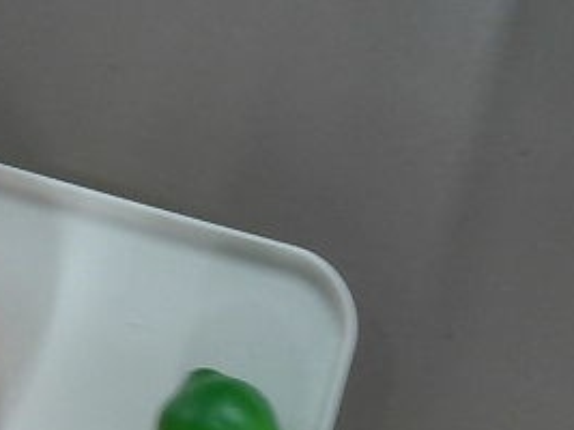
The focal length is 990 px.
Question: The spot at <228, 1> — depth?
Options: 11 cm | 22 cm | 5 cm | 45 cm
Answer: 45 cm

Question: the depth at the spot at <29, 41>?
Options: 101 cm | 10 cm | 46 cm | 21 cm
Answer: 46 cm

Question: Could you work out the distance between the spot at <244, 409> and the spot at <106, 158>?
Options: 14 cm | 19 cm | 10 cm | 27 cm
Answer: 14 cm

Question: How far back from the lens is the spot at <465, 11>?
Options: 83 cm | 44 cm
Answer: 44 cm

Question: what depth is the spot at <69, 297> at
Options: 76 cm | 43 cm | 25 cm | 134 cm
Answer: 43 cm

